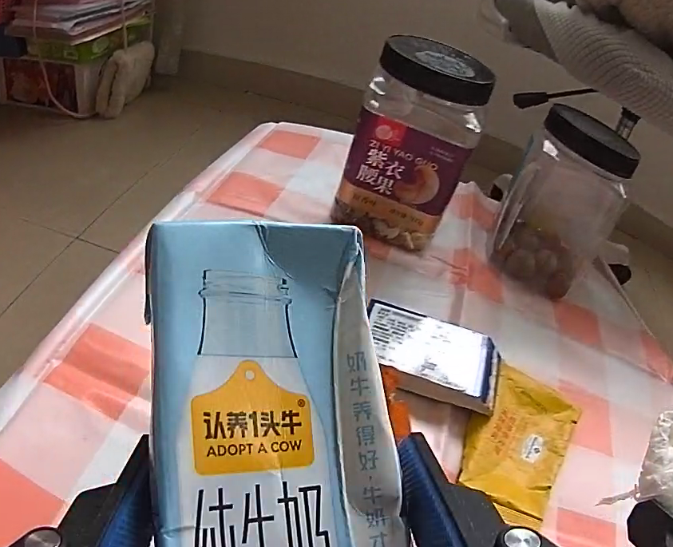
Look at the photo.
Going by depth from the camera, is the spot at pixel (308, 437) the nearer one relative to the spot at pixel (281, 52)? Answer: yep
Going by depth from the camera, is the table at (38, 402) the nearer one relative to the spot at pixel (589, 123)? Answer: yep
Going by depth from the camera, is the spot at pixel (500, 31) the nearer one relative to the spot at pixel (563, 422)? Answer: nope
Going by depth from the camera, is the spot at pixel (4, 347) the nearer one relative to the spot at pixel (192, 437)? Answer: nope
